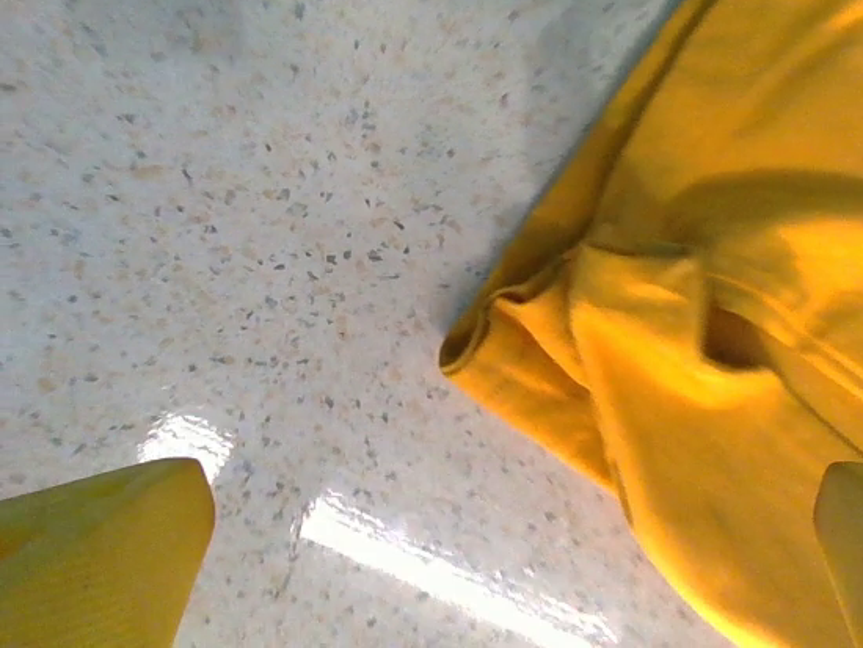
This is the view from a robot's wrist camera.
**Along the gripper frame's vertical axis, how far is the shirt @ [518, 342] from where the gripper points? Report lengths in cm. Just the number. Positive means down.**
2

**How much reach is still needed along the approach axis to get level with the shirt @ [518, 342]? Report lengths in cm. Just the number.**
8

